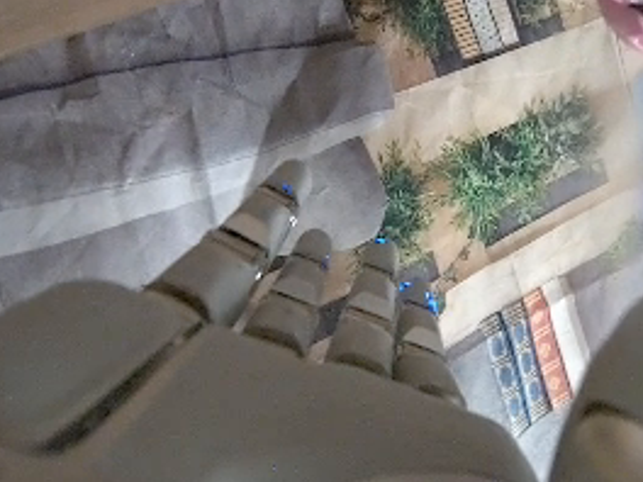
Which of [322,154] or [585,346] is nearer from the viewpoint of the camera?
[322,154]

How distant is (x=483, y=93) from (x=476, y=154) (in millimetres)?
65

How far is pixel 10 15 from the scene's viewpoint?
40.0 cm

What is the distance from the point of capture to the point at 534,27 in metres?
0.624

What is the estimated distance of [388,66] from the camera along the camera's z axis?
560 mm

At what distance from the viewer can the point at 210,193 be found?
1.767ft

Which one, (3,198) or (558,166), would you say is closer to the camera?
(3,198)

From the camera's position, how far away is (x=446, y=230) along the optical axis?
588 millimetres

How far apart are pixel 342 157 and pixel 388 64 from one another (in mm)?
103

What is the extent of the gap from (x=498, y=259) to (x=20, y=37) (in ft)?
1.598

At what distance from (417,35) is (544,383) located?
410 mm

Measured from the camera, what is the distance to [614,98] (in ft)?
2.173

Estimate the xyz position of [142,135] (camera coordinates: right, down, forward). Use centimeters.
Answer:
(-15.2, -8.7, 51.0)

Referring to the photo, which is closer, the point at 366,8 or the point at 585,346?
the point at 366,8

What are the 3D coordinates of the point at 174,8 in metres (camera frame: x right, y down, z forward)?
(-0.128, -0.195, 0.516)

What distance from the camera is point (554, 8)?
63.1 cm

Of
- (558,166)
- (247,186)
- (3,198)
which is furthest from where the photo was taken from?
(558,166)

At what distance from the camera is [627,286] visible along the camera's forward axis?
66.6cm

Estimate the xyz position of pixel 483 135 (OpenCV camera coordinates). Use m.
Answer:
(0.188, -0.112, 0.600)

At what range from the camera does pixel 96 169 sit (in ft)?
1.629

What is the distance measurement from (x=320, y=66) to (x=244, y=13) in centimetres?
8.4

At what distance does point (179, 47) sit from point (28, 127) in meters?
0.138

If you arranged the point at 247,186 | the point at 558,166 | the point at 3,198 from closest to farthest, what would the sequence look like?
1. the point at 3,198
2. the point at 247,186
3. the point at 558,166
